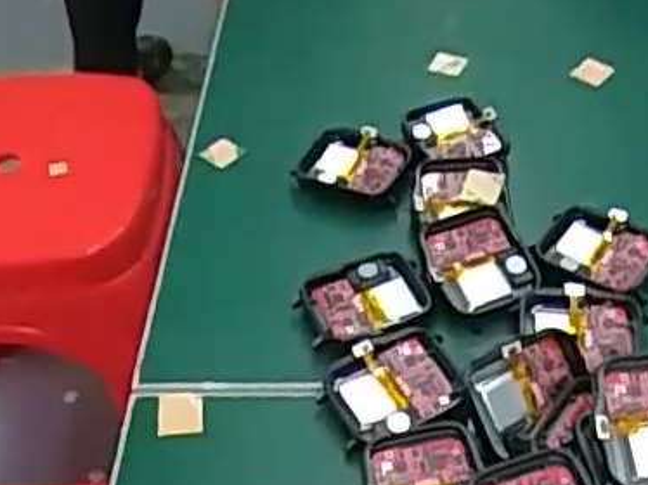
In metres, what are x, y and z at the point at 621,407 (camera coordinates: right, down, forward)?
(0.088, 0.049, 0.306)

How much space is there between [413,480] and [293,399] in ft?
0.191

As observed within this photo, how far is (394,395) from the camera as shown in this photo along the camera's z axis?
35.3cm

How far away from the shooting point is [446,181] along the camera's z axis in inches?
16.67

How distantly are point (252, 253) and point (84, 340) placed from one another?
0.510 metres

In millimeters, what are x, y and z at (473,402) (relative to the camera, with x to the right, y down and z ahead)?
(49, 52, 337)

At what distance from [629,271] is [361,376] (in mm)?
110

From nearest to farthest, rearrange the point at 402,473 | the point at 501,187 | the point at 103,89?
the point at 402,473, the point at 501,187, the point at 103,89

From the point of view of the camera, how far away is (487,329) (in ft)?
1.232

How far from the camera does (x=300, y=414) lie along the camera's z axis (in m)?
0.359

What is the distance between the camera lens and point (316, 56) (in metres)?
0.864

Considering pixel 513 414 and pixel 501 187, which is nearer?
pixel 513 414

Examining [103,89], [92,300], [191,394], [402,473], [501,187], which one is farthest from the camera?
[103,89]

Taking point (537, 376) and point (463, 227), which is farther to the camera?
point (463, 227)

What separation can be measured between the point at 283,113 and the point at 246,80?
0.062 metres

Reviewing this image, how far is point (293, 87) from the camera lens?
2.999 feet

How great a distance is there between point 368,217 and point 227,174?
0.072m

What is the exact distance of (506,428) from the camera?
33.6 cm

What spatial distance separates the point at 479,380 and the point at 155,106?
70.8 cm

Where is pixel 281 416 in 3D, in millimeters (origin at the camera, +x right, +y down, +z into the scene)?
(-15, 60, 361)

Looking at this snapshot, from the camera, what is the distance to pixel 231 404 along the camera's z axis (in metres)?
0.368

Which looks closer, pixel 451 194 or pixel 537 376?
pixel 537 376

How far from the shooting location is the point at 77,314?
892 mm
